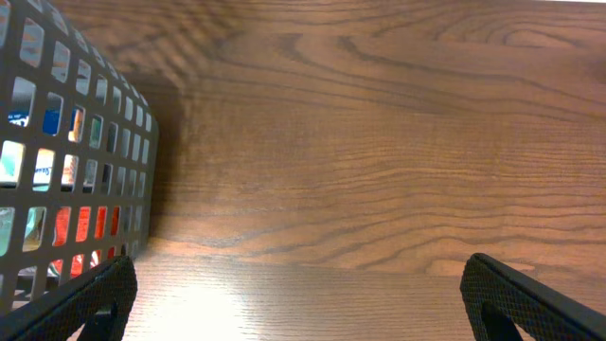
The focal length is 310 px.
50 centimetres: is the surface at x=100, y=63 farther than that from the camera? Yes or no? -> No
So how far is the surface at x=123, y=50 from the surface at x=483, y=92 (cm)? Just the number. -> 47
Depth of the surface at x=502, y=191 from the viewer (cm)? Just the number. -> 36
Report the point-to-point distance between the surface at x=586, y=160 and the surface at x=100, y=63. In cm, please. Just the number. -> 52
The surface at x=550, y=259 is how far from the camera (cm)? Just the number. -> 35
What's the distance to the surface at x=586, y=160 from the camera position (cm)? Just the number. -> 37
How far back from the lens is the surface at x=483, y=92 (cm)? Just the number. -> 38
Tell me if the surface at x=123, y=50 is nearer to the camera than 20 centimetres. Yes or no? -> No
